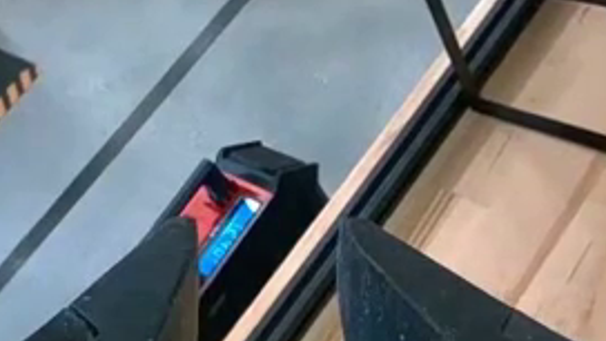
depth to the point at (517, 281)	16.9 inches
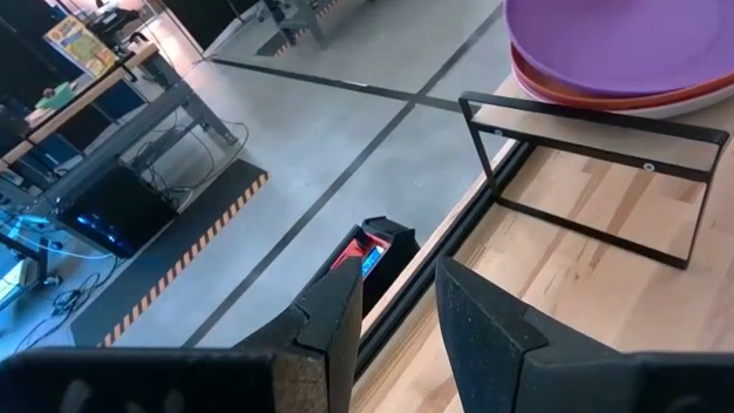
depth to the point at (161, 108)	106.1 inches
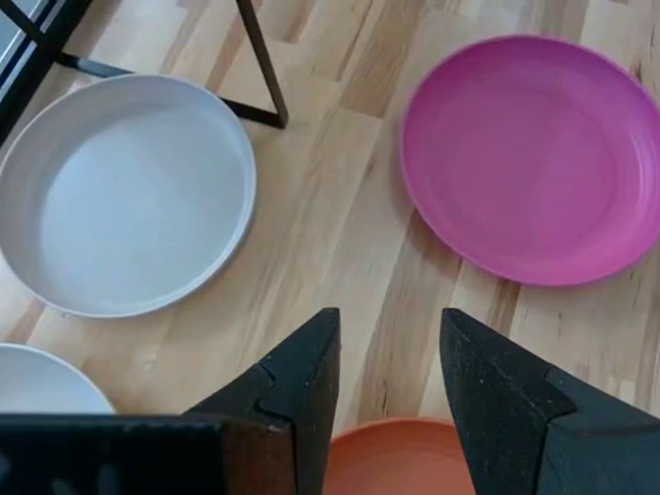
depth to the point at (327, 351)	3.2 inches
